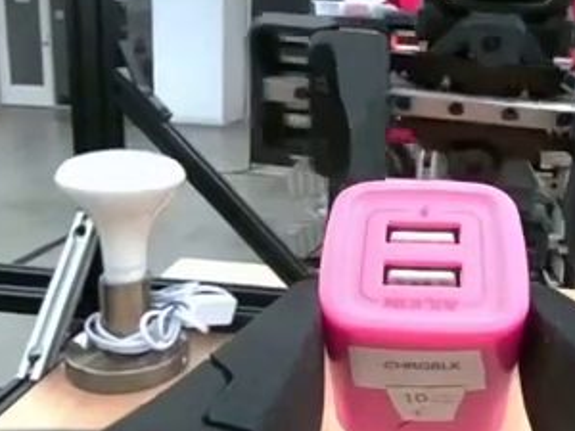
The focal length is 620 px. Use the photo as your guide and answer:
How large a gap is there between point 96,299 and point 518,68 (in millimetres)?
446

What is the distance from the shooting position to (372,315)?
9.5cm

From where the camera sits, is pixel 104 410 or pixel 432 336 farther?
pixel 104 410

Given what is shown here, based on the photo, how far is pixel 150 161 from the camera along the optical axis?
1.635 feet

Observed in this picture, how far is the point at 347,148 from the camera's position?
0.194m

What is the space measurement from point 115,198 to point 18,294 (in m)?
0.238

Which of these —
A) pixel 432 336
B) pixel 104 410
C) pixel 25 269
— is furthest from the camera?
pixel 25 269

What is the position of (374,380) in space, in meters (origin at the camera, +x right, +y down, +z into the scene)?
(0.015, 0.027, 0.101)

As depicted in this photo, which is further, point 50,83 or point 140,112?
point 50,83

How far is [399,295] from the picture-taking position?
9.7cm

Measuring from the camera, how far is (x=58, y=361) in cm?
53.5

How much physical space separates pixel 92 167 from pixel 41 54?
536.7 cm

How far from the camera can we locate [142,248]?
20.13 inches

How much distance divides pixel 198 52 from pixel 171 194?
498.6 cm

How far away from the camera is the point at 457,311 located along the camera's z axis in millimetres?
93

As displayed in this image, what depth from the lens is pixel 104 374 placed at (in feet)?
1.608

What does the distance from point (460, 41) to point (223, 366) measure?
18.4cm

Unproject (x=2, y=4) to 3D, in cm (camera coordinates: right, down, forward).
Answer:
(-228.9, -171.8, 528.0)

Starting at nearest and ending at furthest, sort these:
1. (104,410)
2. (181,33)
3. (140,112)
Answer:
(104,410), (140,112), (181,33)

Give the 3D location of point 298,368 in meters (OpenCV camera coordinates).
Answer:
(0.002, 0.018, 0.076)

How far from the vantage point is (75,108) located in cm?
56.1

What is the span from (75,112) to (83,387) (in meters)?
0.233

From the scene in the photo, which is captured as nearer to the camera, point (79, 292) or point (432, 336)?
point (432, 336)
